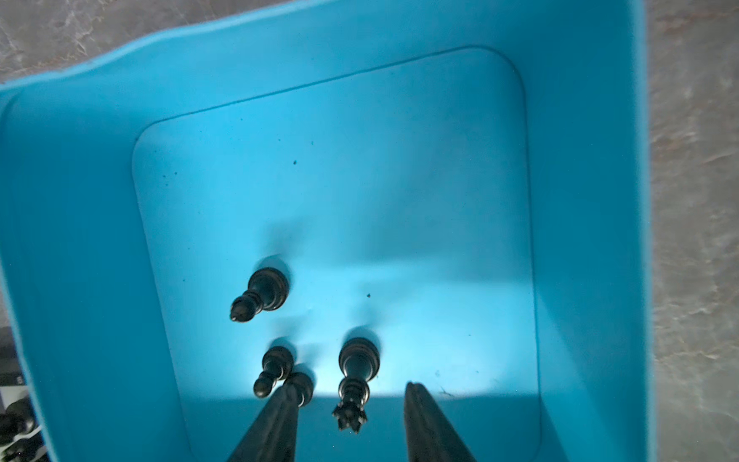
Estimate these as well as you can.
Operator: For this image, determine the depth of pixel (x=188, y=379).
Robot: 0.145 m
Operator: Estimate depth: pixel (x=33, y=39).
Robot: 0.133 m
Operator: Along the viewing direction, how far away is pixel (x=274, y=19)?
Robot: 0.070 m
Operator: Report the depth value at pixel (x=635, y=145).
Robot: 0.065 m
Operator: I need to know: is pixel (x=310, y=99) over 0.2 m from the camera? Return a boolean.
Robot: False
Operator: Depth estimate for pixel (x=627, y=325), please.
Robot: 0.074 m
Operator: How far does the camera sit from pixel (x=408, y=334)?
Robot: 0.135 m
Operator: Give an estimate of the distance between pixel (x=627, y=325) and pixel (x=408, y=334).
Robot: 0.079 m
